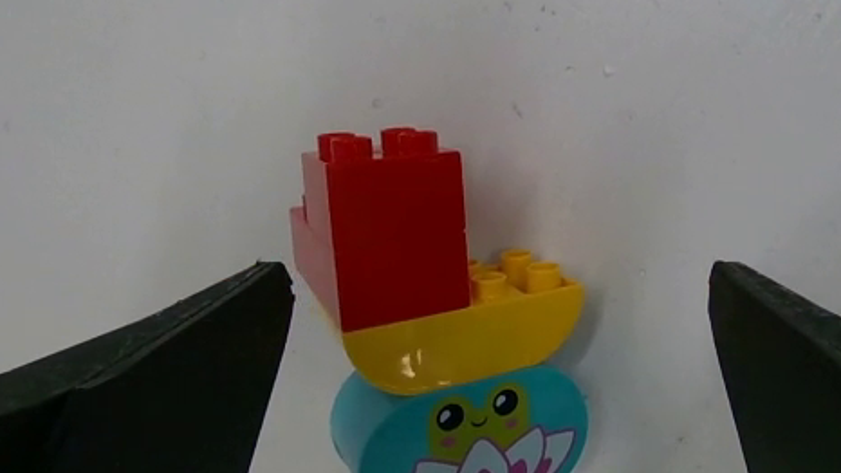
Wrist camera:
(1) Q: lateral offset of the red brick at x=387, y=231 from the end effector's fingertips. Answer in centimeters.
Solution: 2.4cm left.
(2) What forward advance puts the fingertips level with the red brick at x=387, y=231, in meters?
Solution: About 0.011m along the axis.
